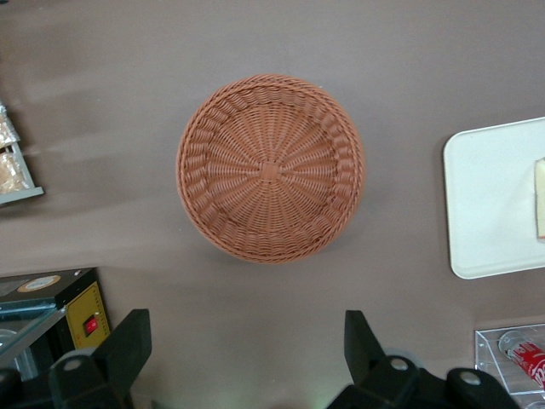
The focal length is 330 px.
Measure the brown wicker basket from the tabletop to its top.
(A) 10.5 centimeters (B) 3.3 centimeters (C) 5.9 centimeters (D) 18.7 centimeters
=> (C) 5.9 centimeters
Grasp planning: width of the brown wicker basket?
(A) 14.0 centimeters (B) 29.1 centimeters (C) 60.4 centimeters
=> (B) 29.1 centimeters
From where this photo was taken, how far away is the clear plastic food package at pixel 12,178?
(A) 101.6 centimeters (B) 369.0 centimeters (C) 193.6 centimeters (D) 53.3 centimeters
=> (D) 53.3 centimeters
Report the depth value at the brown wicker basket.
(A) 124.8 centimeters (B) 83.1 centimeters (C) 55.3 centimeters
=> (C) 55.3 centimeters
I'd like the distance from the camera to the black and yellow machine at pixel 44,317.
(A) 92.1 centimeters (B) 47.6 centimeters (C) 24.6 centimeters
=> (B) 47.6 centimeters
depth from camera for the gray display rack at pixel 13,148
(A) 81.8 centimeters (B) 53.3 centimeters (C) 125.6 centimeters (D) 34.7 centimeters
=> (B) 53.3 centimeters
